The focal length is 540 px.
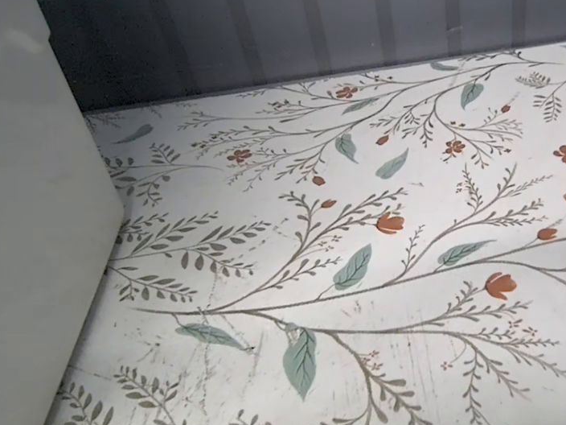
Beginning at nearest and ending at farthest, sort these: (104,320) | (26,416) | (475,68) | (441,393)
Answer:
(441,393)
(26,416)
(104,320)
(475,68)

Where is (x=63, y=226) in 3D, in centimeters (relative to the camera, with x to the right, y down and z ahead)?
(-9.5, 0.7, 29.4)

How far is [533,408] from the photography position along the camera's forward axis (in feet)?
0.64

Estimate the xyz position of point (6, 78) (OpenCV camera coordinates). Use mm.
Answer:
(-104, -50, 264)

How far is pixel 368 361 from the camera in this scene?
237 millimetres

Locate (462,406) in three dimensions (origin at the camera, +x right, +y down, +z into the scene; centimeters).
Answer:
(7.2, 7.4, 20.6)

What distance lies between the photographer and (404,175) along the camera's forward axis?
12.72 inches

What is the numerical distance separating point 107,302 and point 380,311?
143 millimetres

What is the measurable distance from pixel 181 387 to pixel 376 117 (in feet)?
0.68

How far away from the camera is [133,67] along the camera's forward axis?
0.50 metres

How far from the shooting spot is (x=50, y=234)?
11.10 inches

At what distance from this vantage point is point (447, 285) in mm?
254

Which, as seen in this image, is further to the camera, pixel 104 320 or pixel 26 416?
pixel 104 320

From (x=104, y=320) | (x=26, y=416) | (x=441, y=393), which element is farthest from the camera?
(x=104, y=320)

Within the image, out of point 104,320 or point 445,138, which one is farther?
point 445,138

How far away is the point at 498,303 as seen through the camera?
0.24 meters

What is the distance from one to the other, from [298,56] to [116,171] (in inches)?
6.64

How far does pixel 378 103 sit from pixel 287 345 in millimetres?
197

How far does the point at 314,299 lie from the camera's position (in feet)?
0.90

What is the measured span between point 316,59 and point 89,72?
180 millimetres

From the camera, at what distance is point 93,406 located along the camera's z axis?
0.27m

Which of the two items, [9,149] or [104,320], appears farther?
[104,320]

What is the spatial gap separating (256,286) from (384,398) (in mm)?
95
